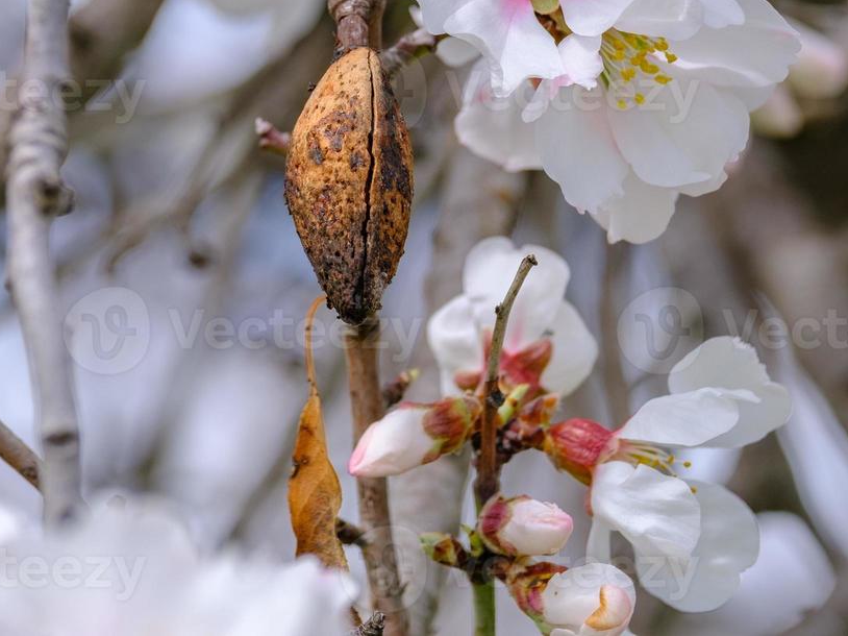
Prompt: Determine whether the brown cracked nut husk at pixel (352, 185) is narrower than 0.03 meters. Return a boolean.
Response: true

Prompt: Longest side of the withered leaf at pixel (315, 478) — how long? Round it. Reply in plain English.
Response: 0.04 meters end to end.

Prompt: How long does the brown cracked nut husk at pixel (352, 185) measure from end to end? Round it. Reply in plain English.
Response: I'd put the brown cracked nut husk at pixel (352, 185) at 0.04 meters.

